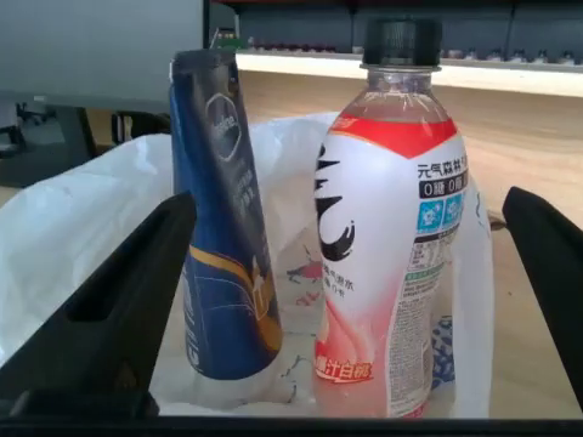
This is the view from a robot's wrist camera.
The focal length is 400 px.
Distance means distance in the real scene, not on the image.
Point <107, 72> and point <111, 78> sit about 0.9 centimeters from each other.
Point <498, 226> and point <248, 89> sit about 39.2 centimeters from each other.
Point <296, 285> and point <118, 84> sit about 37.5 centimeters from each other.
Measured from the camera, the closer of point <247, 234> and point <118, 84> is point <247, 234>.
